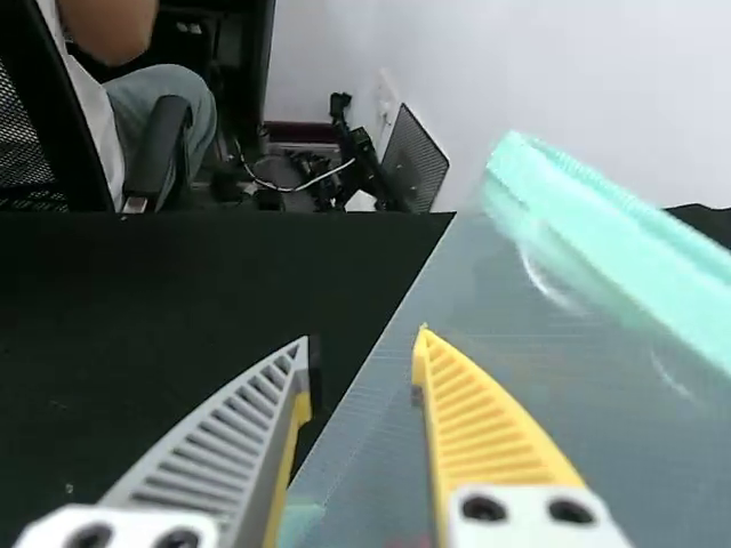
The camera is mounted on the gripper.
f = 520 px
Q: What's farther from the viewpoint: point x=661, y=78 or point x=139, y=260? Tell me briefly.
A: Probably point x=661, y=78.
Q: Can you tell me whether point x=331, y=257 or point x=377, y=203 is closer to the camera? Tell me briefly.
A: Point x=331, y=257, it seems.
Q: Between point x=174, y=409 and point x=312, y=259, which is at greater depth? Tell me briefly.
A: Point x=312, y=259, by depth.
Q: Point x=179, y=279 is how far from the camera? A rough figure will do. Tell me briefly.
A: It's about 0.33 m away.
